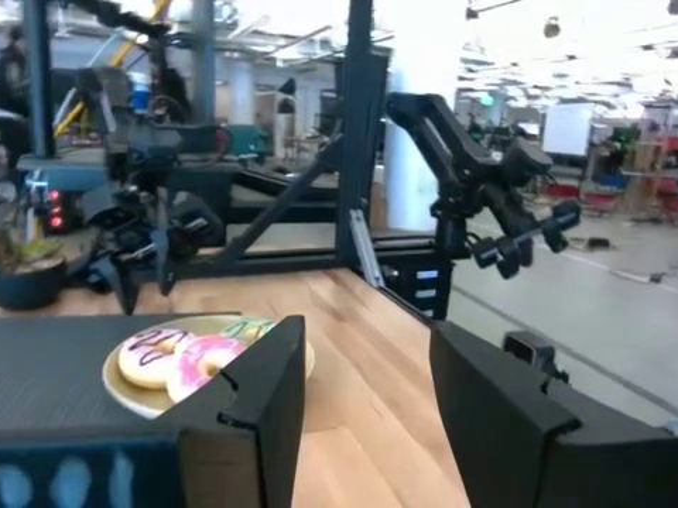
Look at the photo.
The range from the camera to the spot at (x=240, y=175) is 44 in.
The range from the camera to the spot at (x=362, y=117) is 29 in.
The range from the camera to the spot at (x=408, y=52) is 146 in.
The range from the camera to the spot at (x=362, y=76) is 29 in.
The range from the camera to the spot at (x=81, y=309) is 22 in.
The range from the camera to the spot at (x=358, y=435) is 14 in.
